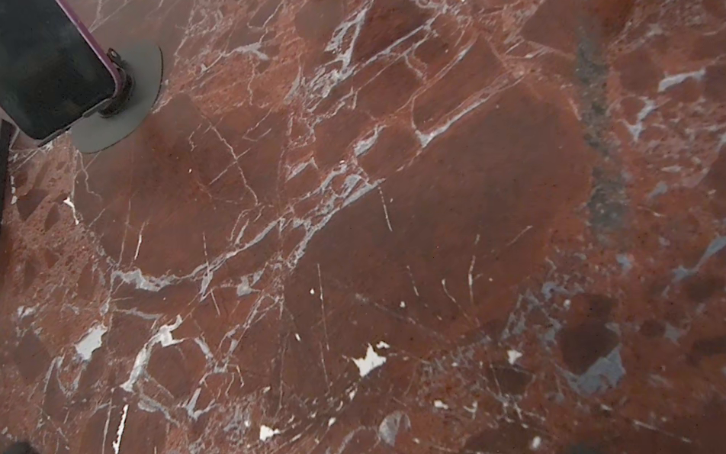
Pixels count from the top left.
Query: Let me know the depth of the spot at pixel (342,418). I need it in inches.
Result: 8.0
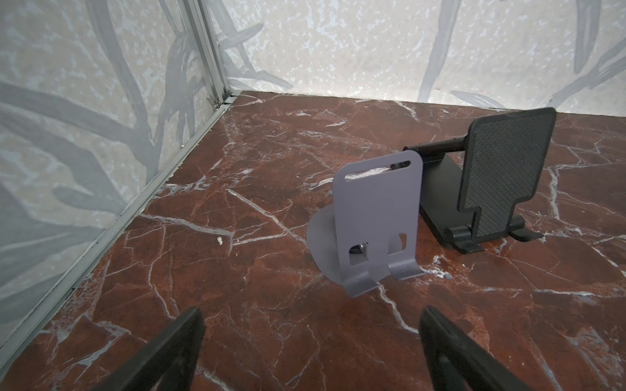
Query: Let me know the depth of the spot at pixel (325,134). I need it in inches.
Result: 12.4
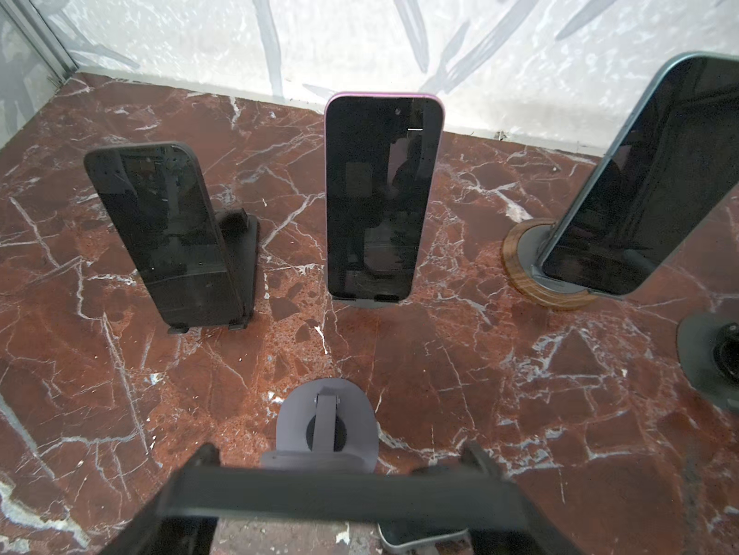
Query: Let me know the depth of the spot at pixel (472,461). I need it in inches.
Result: 3.5
